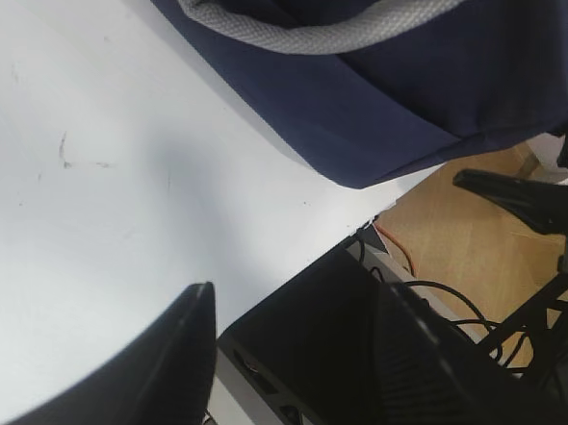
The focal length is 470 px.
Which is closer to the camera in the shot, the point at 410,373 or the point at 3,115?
the point at 410,373

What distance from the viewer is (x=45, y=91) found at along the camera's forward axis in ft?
0.92

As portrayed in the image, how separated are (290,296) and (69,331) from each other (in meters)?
0.54

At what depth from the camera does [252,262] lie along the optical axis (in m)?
0.34

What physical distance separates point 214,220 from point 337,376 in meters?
0.48

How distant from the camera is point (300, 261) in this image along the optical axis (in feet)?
1.15

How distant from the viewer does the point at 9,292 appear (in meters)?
0.29

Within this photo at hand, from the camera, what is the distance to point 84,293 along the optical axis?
300 millimetres

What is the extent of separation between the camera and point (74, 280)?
0.976 feet

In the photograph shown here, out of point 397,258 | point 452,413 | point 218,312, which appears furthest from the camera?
point 397,258

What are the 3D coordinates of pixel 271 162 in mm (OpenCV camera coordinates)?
(-9, -35, 335)

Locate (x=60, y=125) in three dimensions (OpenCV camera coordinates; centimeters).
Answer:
(-13.4, -5.2, 28.5)

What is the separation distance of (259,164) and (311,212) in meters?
0.05

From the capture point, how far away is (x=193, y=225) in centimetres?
32.0

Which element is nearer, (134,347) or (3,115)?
(134,347)

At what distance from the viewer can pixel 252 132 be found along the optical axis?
0.33m

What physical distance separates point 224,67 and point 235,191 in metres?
0.09

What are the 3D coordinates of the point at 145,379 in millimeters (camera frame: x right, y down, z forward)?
(-22, 26, 77)

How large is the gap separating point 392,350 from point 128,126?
0.797 feet

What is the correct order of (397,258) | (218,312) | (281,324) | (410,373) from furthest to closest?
(397,258) > (281,324) > (218,312) > (410,373)

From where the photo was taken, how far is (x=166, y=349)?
0.283 ft

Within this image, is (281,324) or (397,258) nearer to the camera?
(281,324)

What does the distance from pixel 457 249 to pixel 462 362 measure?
1.36 metres
